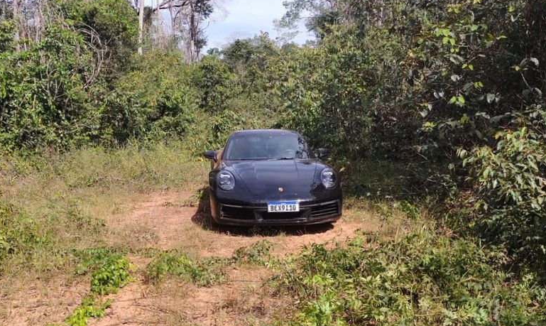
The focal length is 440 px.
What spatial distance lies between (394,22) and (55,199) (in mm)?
6049

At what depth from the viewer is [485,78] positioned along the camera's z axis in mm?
6122

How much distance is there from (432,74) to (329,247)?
9.79 ft

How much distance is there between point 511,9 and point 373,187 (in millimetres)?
3128

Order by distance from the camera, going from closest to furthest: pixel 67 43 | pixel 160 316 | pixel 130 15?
pixel 160 316 < pixel 67 43 < pixel 130 15

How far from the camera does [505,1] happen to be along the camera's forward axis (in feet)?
19.3

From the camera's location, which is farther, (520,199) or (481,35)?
(481,35)

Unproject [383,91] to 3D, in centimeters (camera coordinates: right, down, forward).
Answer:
(202, -129, 791)

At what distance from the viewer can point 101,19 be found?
1380 centimetres

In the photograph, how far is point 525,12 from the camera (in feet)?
19.2

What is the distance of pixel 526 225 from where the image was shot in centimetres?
401

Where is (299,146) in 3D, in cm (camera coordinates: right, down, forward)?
(41, -25, 655)

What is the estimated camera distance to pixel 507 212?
13.7ft

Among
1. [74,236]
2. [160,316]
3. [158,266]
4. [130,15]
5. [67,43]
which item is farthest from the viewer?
[130,15]

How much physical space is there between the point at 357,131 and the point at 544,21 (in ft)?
14.3

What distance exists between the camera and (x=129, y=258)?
462 cm

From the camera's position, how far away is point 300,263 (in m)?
4.08

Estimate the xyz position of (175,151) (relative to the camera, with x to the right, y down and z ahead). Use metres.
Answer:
(-2.38, -0.28, 10.82)

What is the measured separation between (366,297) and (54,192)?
18.1ft

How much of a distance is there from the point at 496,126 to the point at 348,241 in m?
2.58

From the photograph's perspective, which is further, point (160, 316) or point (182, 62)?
point (182, 62)

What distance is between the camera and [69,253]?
4.44 m
